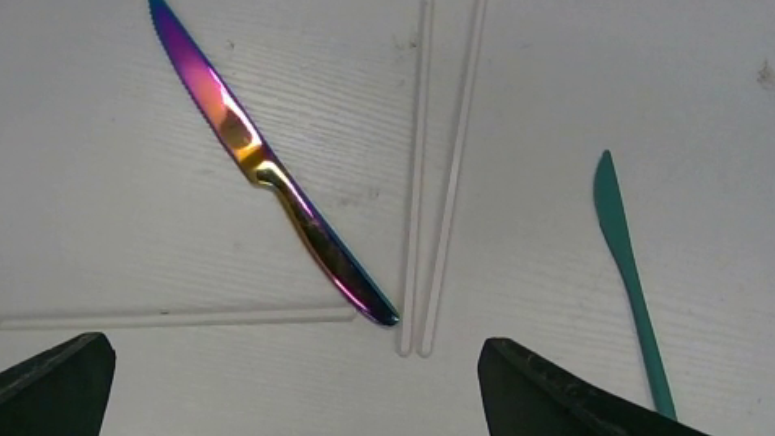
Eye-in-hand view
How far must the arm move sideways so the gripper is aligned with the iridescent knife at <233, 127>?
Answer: left: 0.039 m
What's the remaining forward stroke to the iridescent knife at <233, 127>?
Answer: 0.186 m
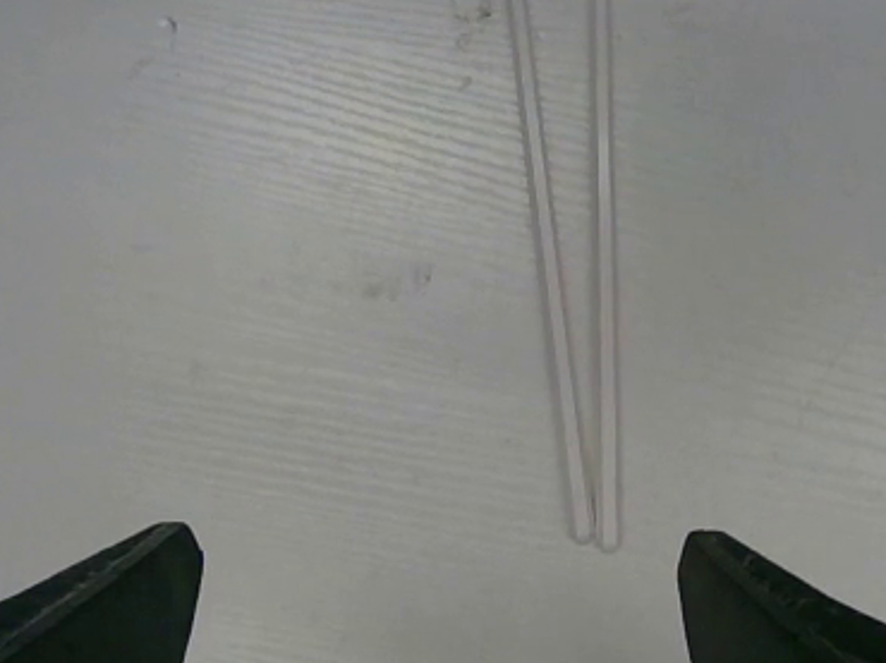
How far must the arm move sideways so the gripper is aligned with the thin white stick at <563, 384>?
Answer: right: 0.033 m
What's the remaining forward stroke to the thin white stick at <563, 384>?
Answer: 0.114 m
